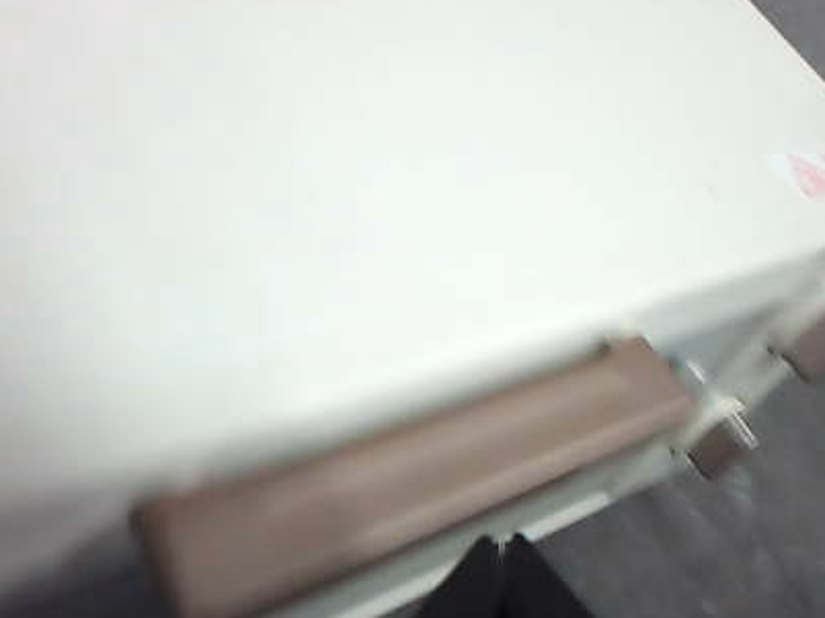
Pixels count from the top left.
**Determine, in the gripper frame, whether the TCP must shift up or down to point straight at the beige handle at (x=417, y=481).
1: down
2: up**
1

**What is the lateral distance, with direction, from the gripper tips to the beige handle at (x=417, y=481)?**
Left by 0.019 meters

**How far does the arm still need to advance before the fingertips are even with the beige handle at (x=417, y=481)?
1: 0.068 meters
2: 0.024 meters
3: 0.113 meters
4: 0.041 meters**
1

